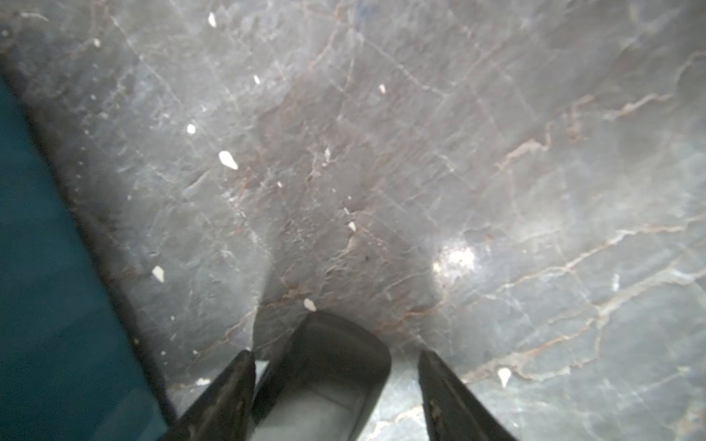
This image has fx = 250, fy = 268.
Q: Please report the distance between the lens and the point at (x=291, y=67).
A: 0.075 meters.
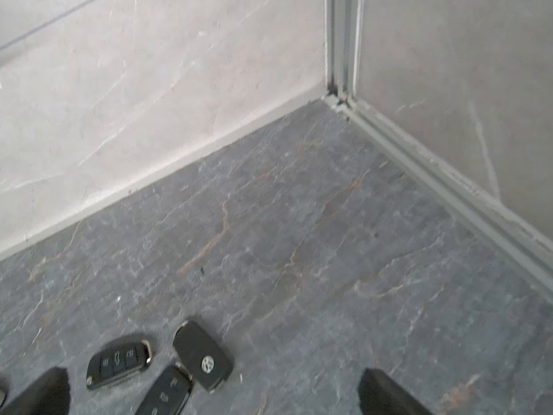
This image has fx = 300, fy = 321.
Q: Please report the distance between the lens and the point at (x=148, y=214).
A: 0.408 meters.
